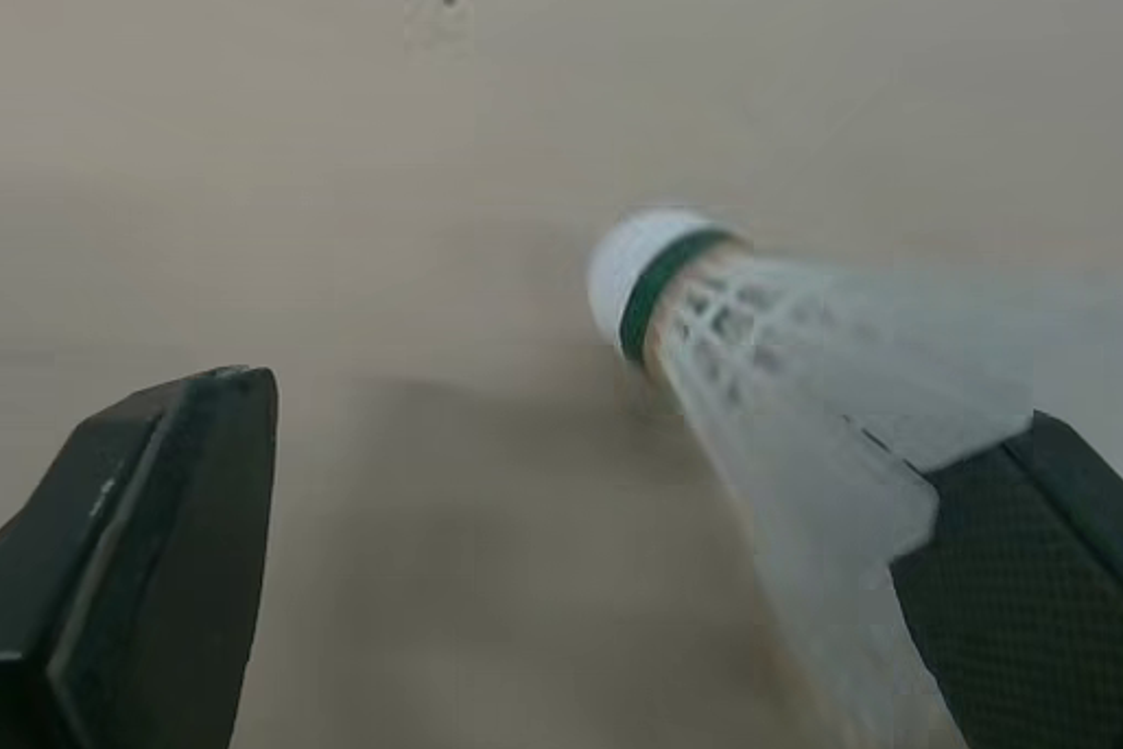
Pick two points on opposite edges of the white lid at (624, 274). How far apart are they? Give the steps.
Real size ~ 2.1 cm
Edge pixels: (592, 311), (682, 210)
Apparent size = sqrt((682 - 592)**2 + (311 - 210)**2) = 135 px
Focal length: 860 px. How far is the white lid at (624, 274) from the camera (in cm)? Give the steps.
Distance = focal length * real size / apparent size = 860 * 2.1 / 135 = 13.4 cm
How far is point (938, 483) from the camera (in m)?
0.07
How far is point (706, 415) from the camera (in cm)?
10.4
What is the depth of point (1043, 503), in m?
0.07
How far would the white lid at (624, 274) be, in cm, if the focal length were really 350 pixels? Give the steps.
Distance = focal length * real size / apparent size = 350 * 2.1 / 135 = 5.4 cm
